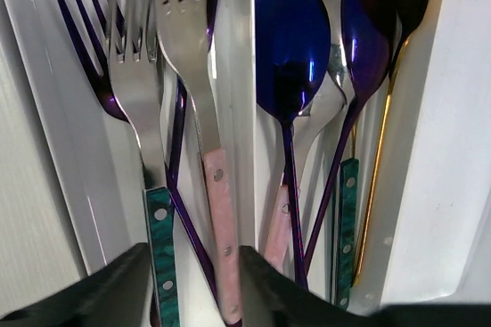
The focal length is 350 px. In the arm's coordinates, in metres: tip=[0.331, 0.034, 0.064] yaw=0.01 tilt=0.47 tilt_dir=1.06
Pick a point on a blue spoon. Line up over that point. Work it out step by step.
Blue spoon: pixel (292, 21)
Where the gripper would land: (178, 213)
Offset right in the image ≈ 0.049 m
Offset up in the image ≈ 0.088 m
Image right, in the arm's axes = (cos(yaw), sin(yaw)) = (cos(0.01), sin(0.01)) = (1.000, 0.010)
Image up, in the arm's axes = (-sin(yaw), cos(yaw)) = (-0.010, 1.000)
Move = offset right × image right + offset up × image up = 0.049 × (1.000, 0.010) + 0.088 × (-0.010, 1.000) = (0.048, 0.088) m
New position = tip + move = (0.331, 0.034) + (0.048, 0.088) = (0.379, 0.122) m
Distance to move = √(0.048² + 0.088²) = 0.100 m
Lined up before the move (within 0.02 m)? 0.100 ≥ 0.02, so no
